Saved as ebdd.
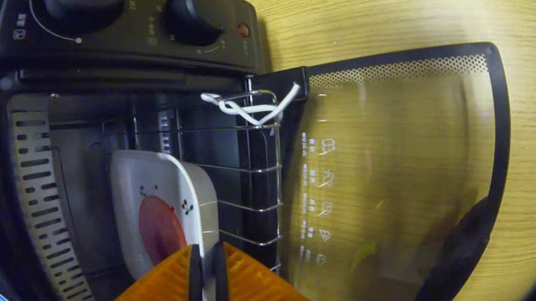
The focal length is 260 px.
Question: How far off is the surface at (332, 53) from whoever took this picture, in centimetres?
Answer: 17 centimetres

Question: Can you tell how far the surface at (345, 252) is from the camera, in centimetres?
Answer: 18 centimetres

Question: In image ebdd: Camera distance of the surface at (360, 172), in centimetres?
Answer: 17 centimetres

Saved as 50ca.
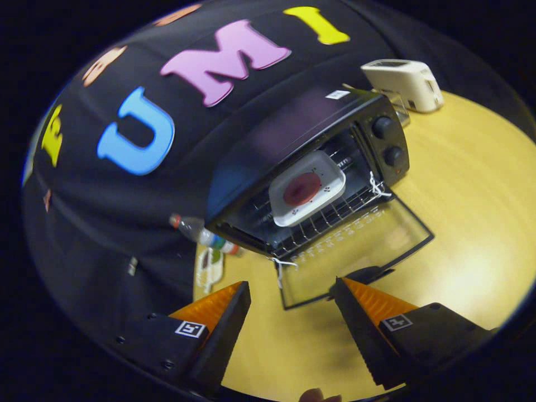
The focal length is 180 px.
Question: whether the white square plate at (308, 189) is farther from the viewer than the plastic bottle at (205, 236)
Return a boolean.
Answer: False

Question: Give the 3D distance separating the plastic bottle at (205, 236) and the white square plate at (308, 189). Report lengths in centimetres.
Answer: 26 centimetres

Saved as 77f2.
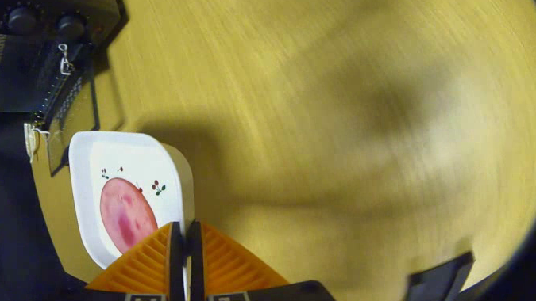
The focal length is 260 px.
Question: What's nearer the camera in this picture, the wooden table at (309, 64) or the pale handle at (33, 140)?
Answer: The wooden table

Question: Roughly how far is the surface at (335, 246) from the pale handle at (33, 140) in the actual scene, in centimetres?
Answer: 79 centimetres

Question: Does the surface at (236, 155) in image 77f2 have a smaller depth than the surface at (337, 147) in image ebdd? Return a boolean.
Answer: False

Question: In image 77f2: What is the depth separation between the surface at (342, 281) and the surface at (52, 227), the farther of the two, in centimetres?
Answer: 36 centimetres

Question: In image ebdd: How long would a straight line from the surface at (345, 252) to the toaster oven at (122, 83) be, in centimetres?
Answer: 19 centimetres

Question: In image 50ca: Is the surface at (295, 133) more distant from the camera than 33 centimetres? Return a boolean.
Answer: False

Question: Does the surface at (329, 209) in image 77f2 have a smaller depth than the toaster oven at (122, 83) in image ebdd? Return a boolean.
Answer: False

